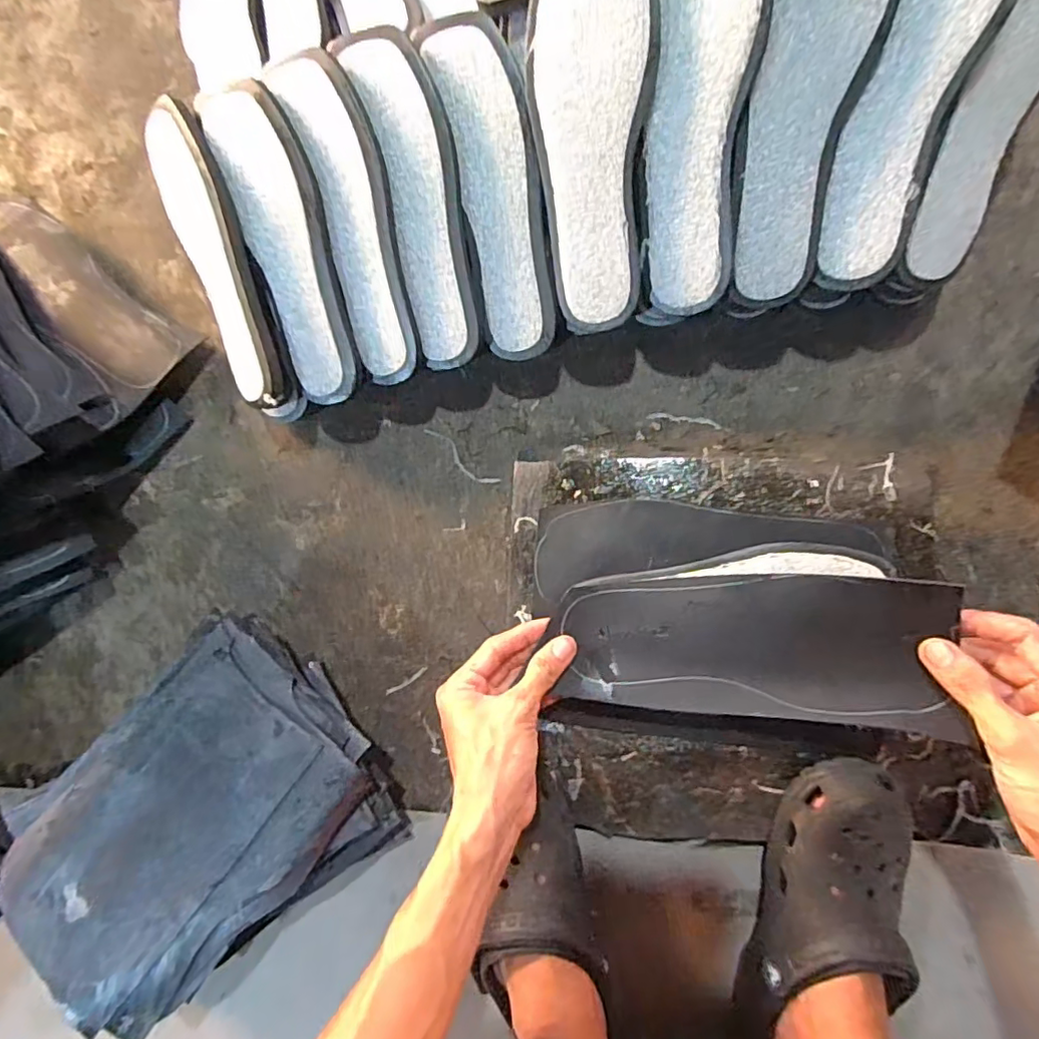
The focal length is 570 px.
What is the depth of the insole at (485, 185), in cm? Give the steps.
Edges: (451, 14), (538, 356)
Physical size ≈ 28.1 cm
Apparent size = √((538 − 451)² + (356 − 14)²) = 353 px
Distance from the camera = focal length × physical size ÷ apparent size = 570 × 28.1 ÷ 353 = 45.4 cm
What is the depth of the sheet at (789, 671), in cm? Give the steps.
Edges: (554, 687), (974, 731)
Physical size ≈ 30.3 cm
Apparent size = √((974 − 554)² + (731 − 687)²) = 422 px
Distance from the camera = focal length × physical size ÷ apparent size = 570 × 30.3 ÷ 422 = 40.9 cm
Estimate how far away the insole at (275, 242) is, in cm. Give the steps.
Edges: (231, 84), (349, 396)
Physical size ≈ 27.7 cm
Apparent size = √((349 − 231)² + (396 − 84)²) = 334 px
Distance from the camera = focal length × physical size ÷ apparent size = 570 × 27.7 ÷ 334 = 47.3 cm
